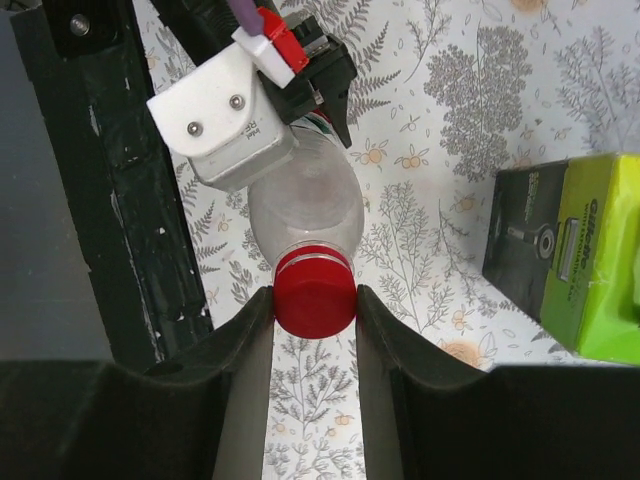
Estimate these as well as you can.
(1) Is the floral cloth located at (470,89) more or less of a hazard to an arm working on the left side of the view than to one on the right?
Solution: Less.
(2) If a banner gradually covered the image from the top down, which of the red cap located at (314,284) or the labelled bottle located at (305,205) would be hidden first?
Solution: The labelled bottle.
